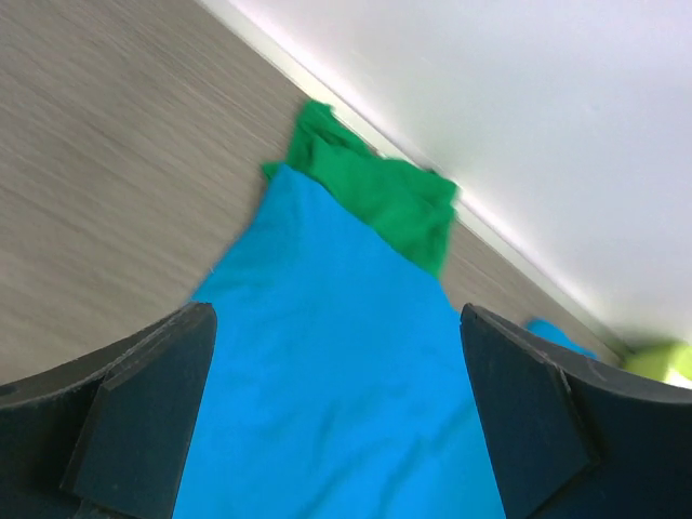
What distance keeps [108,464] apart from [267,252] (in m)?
0.318

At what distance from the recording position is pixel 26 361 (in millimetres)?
310

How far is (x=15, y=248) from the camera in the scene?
0.316 m

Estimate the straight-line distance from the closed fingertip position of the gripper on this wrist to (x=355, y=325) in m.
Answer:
0.288

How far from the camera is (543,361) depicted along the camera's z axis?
9.2cm

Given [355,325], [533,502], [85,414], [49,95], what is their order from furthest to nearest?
[355,325] → [49,95] → [533,502] → [85,414]

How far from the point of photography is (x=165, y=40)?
39.2 centimetres

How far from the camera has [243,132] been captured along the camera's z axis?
0.419 m

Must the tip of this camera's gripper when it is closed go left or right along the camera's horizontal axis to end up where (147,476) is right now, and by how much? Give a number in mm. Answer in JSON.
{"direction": "left", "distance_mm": 43}

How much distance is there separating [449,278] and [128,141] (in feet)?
1.242

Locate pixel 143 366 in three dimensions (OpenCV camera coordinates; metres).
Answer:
(-0.046, 0.023, 0.095)

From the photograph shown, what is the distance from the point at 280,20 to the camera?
1.404ft

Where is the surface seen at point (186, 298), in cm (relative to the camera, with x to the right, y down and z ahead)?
(-14.1, 3.3, 37.3)

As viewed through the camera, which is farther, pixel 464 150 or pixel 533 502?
pixel 464 150

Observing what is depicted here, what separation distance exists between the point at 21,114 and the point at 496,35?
1.274ft

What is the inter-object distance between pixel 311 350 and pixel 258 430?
0.087 m

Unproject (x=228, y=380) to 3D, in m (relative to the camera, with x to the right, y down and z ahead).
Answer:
(-0.105, 0.105, 0.377)

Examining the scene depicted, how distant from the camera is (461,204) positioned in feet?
1.828

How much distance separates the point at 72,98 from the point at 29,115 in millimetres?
34

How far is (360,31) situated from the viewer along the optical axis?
40.4cm

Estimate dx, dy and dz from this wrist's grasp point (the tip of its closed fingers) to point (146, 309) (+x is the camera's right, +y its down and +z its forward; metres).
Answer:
(-0.165, 0.022, 0.206)

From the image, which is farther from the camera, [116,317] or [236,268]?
[236,268]

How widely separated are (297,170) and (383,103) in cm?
13.9

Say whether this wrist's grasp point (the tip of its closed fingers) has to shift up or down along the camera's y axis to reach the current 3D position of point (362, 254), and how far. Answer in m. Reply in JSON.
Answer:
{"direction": "up", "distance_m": 0.026}

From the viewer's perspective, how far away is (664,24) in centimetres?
29.7

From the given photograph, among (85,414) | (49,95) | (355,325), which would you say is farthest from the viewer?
(355,325)

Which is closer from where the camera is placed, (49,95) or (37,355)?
(37,355)
